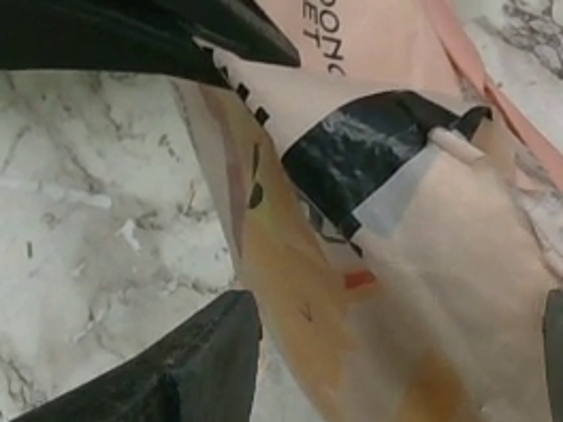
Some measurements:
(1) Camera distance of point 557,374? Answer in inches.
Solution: Maybe 5.2 inches.
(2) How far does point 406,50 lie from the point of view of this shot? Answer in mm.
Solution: Somewhere near 241 millimetres.
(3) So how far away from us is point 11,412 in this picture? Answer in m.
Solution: Roughly 0.363 metres from the viewpoint.
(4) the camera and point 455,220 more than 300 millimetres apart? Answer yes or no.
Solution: no
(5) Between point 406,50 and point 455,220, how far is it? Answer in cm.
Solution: About 10.2 centimetres, straight-line.
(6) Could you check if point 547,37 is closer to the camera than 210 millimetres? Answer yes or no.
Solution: no
